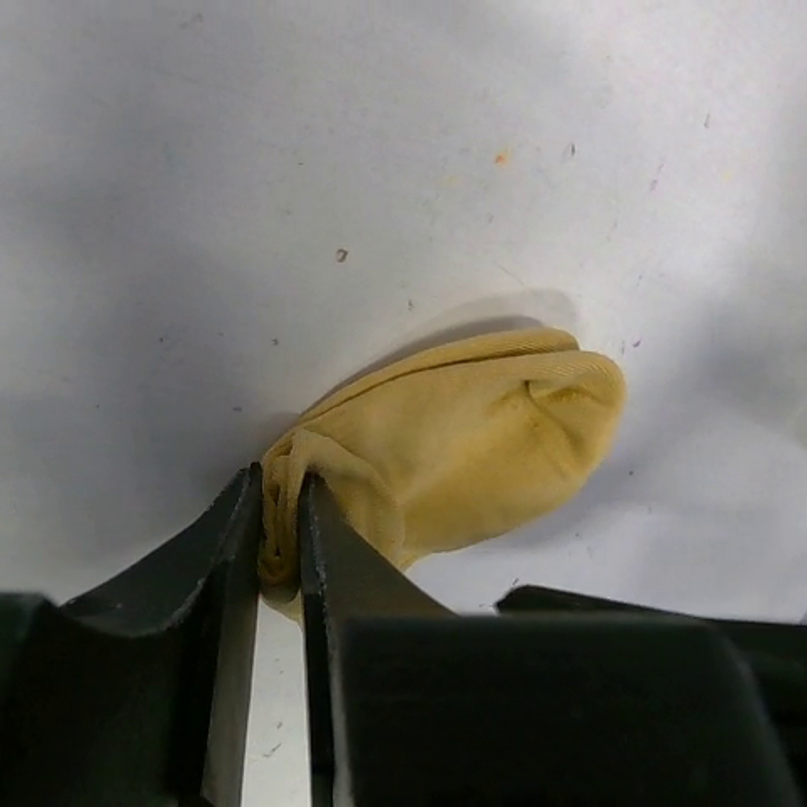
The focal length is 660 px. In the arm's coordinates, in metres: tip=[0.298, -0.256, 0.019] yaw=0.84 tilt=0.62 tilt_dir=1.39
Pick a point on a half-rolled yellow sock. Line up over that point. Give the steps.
Half-rolled yellow sock: pixel (463, 441)
Going straight down, the gripper lands at: (281, 485)
Error right in the image ~ 0.052 m
Error up in the image ~ -0.004 m
Image right, in the arm's axes = (cos(yaw), sin(yaw)) = (cos(0.84), sin(0.84)) = (0.667, 0.745)
Image up, in the arm's axes = (-sin(yaw), cos(yaw)) = (-0.745, 0.667)
Move = error right * image right + error up * image up = 0.052 * (0.667, 0.745) + (-0.004) * (-0.745, 0.667) = (0.038, 0.036) m
Goal = tip + move = (0.298, -0.256) + (0.038, 0.036) = (0.336, -0.220) m
Distance to move = sqrt(0.038**2 + 0.036**2) = 0.052 m
Already lined up (within 0.02 m)? 0.052 >= 0.02, so no
